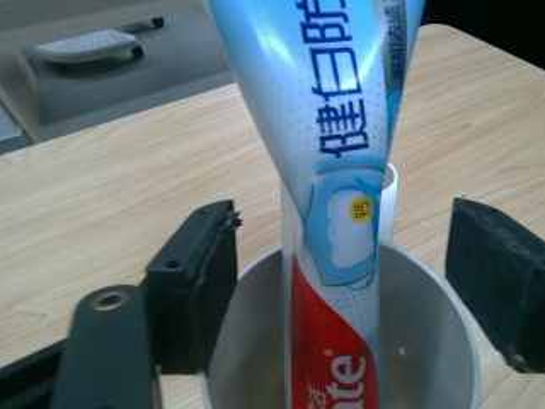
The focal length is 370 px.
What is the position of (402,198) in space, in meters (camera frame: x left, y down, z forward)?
(-0.094, -0.004, 0.259)

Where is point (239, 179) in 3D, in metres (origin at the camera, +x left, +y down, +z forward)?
(0.025, -0.019, 0.291)

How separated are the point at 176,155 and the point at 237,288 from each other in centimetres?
24.2

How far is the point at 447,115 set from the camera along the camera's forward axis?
0.32 m

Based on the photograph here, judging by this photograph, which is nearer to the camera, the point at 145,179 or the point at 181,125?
the point at 145,179

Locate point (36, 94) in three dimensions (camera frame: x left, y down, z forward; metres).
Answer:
(0.968, -0.454, 1.607)

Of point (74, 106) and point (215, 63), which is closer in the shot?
point (74, 106)

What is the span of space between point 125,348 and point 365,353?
60 millimetres

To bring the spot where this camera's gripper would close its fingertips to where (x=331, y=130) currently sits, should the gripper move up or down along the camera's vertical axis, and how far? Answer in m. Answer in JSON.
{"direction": "up", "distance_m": 0.023}

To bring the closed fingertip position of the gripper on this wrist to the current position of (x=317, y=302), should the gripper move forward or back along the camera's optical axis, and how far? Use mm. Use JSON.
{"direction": "back", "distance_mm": 23}

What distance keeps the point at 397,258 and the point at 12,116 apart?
1.51 meters

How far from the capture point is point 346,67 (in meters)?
0.08

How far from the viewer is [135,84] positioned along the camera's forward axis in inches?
64.40

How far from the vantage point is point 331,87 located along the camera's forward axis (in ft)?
0.26

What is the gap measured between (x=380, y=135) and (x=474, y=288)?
0.142 ft

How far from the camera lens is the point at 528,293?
65mm

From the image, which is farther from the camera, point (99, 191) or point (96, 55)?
point (96, 55)

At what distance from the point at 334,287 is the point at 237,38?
0.06 m

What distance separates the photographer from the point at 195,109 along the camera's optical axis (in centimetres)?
36.5

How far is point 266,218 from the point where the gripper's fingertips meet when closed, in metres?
0.15

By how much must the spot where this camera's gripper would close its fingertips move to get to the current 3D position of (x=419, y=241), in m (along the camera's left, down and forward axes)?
(-0.076, 0.016, 0.120)

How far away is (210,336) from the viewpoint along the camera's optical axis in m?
0.08

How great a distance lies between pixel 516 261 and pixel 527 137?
28.4 cm

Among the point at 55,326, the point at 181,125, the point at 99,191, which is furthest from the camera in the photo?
the point at 181,125

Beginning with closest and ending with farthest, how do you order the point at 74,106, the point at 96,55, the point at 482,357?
the point at 482,357 → the point at 74,106 → the point at 96,55

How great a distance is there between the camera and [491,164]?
10.75 inches

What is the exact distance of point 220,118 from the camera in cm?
35.1
